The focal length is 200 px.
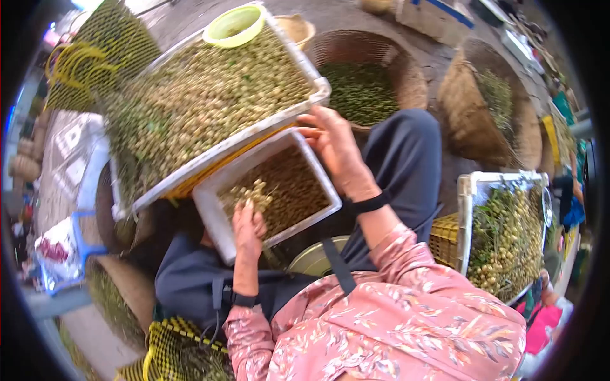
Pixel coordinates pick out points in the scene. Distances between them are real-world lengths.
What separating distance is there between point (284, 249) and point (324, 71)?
0.817m

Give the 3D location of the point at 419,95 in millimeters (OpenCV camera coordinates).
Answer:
(515, -406, 661)

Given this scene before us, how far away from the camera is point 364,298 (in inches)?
10.12

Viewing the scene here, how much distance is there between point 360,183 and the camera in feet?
1.048

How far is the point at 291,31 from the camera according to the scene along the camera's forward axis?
738 millimetres

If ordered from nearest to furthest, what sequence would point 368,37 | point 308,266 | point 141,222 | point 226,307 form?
point 226,307, point 308,266, point 141,222, point 368,37

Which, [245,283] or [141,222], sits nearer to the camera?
[245,283]

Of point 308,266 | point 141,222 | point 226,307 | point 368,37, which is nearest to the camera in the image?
point 226,307

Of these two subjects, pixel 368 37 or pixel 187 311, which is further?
pixel 368 37

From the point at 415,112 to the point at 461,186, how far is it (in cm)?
32.1

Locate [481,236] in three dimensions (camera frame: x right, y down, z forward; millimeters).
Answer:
(548, 145, 384)

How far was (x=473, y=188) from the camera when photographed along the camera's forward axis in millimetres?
381

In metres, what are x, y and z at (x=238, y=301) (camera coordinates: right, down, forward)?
(-0.124, 0.225, 0.324)

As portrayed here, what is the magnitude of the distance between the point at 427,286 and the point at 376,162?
10.52 inches

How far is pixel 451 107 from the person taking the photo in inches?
22.54

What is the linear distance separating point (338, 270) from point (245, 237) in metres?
0.201

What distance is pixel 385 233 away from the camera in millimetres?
318

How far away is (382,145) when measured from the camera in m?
0.369

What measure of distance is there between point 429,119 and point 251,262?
1.525 ft

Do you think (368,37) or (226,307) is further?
(368,37)

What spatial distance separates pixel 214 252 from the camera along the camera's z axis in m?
0.577

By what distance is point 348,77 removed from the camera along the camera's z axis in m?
0.780

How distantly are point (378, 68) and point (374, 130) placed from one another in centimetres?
65.8
